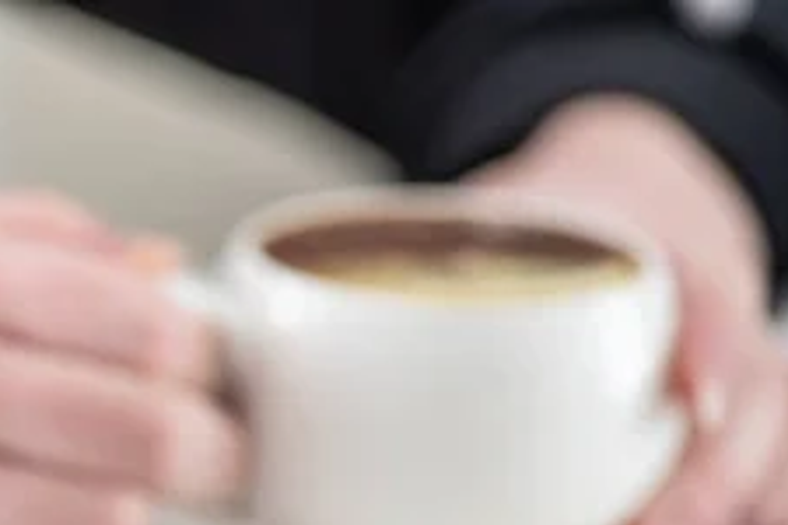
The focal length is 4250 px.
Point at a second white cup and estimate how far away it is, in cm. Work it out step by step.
Location: (446, 404)
Edges: (173, 292), (681, 449)
Size in the image = sqrt((681 - 173)^2 + (449 - 292)^2) = 532 px
True size: about 11.7 cm
Distance = focal length * true size / size in the image = 4250 * 11.7 / 532 = 93.5 cm
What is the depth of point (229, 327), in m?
0.956
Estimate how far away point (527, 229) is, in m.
0.979
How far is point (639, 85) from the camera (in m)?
1.247
